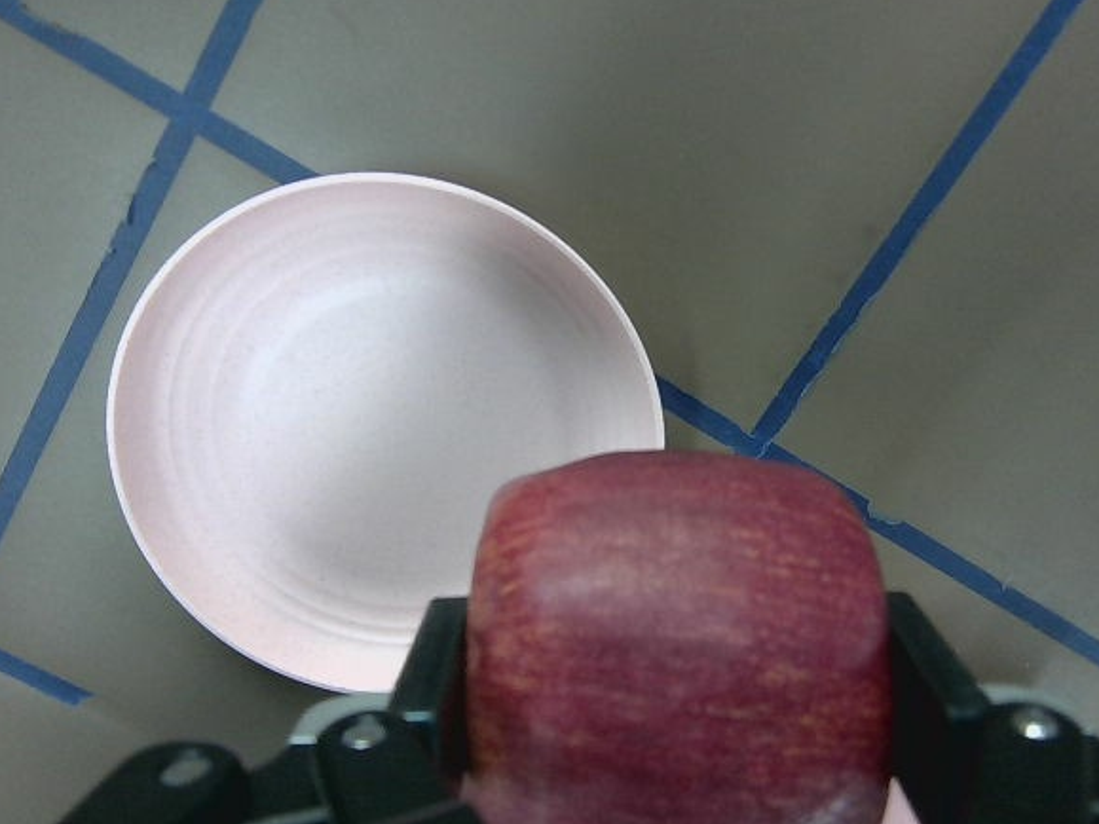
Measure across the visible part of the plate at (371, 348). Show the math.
Physical span ≈ 19.2 cm
Edges: (160, 578), (549, 232)
Span in the image = √((549 - 160)² + (578 - 232)²) = 521 px
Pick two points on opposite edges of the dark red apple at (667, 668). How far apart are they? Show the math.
Physical span ≈ 6.3 cm
Edges: (467, 668), (887, 668)
Span in the image = 887 - 467 = 420 px
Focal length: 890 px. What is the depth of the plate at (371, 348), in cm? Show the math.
Depth = focal length × physical span / span in the image = 890 × 19.2 / 521 = 32.8 cm
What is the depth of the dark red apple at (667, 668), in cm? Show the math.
Depth = focal length × physical span / span in the image = 890 × 6.3 / 420 = 13.3 cm
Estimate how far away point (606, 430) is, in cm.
33.6
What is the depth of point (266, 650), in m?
0.342
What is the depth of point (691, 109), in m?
0.318
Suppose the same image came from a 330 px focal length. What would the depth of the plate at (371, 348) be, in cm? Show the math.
Depth = focal length × physical span / span in the image = 330 × 19.2 / 521 = 12.2 cm
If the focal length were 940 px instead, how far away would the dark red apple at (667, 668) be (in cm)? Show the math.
Depth = focal length × physical span / span in the image = 940 × 6.3 / 420 = 14.1 cm
